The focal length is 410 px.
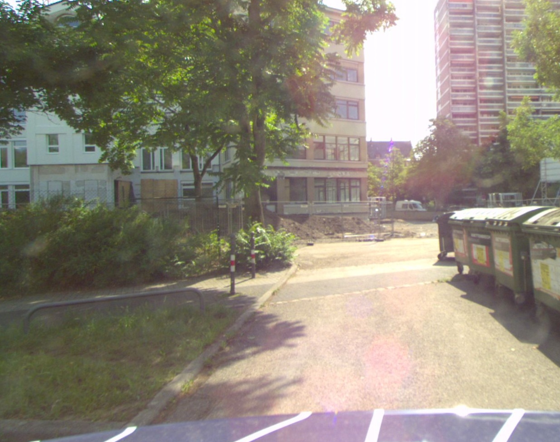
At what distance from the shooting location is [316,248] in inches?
718

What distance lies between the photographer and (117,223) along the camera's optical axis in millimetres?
10607

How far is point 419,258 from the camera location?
14.0m

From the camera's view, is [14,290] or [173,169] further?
[173,169]

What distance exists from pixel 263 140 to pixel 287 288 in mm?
3596

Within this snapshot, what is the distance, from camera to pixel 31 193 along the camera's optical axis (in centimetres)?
4651

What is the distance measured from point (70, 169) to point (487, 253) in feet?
138

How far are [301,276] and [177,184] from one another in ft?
116

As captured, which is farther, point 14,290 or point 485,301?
point 14,290

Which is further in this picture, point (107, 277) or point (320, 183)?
point (320, 183)

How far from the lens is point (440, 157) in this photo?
4750cm

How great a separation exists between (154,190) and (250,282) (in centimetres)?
3678

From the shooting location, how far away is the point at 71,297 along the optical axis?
9532 mm

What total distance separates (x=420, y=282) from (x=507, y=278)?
13.3 feet

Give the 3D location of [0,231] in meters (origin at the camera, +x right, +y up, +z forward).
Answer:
(-5.10, -0.16, 9.52)

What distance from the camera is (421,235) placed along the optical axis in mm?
25198

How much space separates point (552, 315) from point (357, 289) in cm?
453

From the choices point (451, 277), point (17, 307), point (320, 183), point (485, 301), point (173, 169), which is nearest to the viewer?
point (485, 301)

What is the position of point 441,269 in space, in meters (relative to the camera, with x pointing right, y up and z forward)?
(4.69, -1.41, 11.21)

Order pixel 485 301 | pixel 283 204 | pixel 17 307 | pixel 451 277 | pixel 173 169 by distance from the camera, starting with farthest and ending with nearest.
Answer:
pixel 173 169
pixel 283 204
pixel 451 277
pixel 17 307
pixel 485 301

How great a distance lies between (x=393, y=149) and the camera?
5747cm

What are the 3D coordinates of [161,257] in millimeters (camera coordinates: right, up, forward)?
(-2430, -776, 10130)

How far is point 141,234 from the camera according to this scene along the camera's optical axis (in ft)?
34.1
